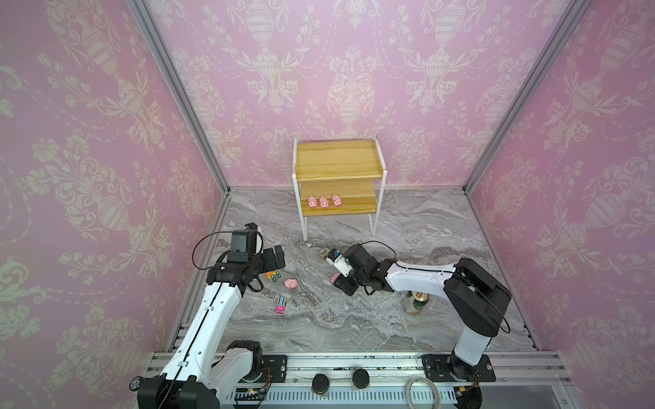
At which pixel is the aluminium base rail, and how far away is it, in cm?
(321, 367), 76.9 cm
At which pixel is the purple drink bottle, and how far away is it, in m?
(139, 385), 0.383 m
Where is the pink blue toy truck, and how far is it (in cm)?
(281, 302), 85.3 cm
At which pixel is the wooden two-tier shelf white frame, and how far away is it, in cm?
(330, 178), 80.3 cm
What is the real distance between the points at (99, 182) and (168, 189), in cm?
24.5
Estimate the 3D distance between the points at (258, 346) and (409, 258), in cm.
61.9
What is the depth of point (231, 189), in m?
1.275
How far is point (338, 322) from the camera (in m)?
0.842
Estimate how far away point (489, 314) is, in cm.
47.0
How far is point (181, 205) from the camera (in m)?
0.932
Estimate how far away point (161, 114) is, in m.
0.820
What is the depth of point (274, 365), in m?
0.757
